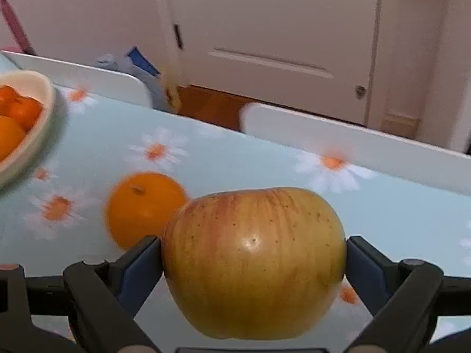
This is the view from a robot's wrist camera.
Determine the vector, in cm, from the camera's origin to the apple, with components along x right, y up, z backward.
[0.1, -3.2, -10.8]
